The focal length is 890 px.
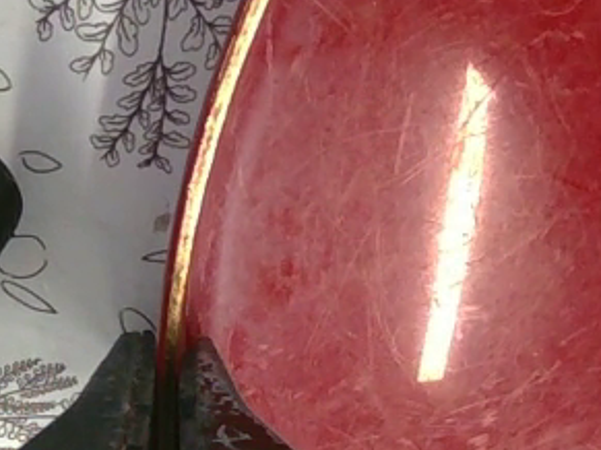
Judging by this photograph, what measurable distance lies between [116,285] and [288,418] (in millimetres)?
40

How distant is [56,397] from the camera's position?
149mm

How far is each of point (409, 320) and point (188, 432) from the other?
75 millimetres

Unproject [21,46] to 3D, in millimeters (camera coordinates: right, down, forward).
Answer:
(-41, -26, 127)

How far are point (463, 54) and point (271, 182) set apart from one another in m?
0.04

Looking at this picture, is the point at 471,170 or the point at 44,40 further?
the point at 471,170

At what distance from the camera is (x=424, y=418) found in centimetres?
17.5

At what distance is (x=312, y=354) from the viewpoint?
158 mm

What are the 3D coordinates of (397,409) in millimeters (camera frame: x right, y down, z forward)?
(18, 35, 171)

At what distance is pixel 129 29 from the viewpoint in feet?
0.43

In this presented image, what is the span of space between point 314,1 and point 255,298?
4.9 cm

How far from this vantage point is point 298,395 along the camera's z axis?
0.16 meters

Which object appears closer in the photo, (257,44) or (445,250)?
(257,44)

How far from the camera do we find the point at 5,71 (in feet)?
0.42

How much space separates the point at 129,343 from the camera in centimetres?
13.2

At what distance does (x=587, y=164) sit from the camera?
0.17m

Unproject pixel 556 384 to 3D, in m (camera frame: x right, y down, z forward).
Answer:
(0.050, 0.032, 0.184)

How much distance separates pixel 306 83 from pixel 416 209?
0.03 meters

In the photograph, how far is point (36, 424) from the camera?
0.492ft

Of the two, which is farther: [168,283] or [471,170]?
[471,170]
